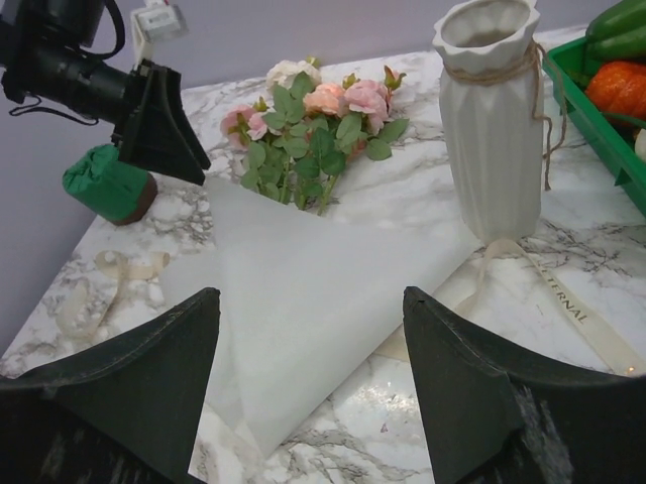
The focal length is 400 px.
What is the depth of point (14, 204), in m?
0.710
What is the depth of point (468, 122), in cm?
30.7
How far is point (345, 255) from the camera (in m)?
0.477
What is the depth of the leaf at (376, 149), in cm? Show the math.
Physical span ≈ 3.7 cm
Opposite edges: (365, 149), (391, 149)
Span in the image = 391 - 365 = 26 px
Depth = focal length · physical span / span in the image = 400 · 3.7 / 26 = 56.9 cm
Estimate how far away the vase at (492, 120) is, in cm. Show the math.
Physical span ≈ 7.0 cm
Opposite edges: (444, 123), (536, 119)
Span in the image = √((536 - 444)² + (123 - 119)²) = 92 px
Depth = focal length · physical span / span in the image = 400 · 7.0 / 92 = 30.4 cm
